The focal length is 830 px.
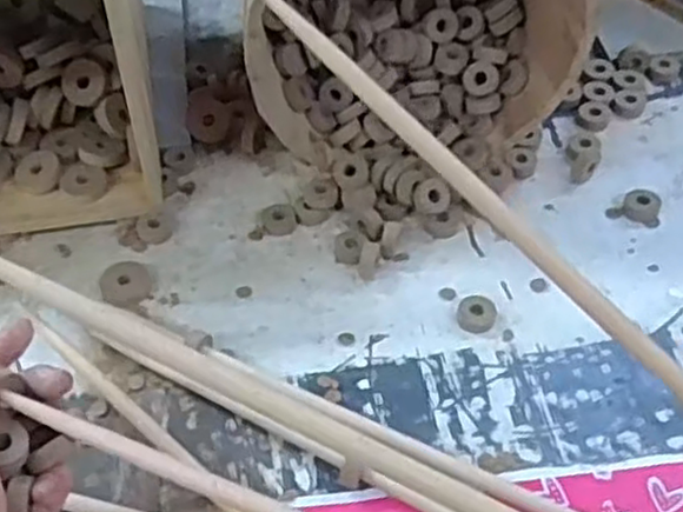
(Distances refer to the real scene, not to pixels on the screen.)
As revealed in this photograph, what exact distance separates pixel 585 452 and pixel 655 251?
17.4cm

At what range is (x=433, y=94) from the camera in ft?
2.126

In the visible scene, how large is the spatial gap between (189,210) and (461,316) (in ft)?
0.715

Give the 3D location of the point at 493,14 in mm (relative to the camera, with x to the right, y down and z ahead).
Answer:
(113, -180, 652)

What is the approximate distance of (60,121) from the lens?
2.122ft

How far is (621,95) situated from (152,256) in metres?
0.397

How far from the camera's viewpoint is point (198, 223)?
0.620 m

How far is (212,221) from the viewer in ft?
2.036

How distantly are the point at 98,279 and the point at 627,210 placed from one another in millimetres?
382

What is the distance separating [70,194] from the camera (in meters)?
0.605

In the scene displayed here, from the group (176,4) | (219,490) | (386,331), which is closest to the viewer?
(219,490)

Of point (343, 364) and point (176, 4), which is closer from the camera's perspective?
point (343, 364)

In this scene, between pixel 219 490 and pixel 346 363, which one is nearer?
pixel 219 490

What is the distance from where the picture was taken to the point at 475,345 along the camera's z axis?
21.78 inches

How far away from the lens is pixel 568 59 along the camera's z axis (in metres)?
0.593

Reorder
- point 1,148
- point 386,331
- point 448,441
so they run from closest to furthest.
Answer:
1. point 448,441
2. point 386,331
3. point 1,148

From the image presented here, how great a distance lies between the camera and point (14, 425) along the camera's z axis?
0.382 m

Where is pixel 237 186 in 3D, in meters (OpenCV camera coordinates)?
(-0.081, -0.053, 0.645)

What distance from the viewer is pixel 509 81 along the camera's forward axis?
641 millimetres

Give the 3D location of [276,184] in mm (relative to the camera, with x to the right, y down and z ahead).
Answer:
(-51, -55, 648)

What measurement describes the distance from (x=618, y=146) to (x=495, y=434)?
0.902 feet

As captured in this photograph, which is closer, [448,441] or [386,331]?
[448,441]

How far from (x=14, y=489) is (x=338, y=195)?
33.1 cm
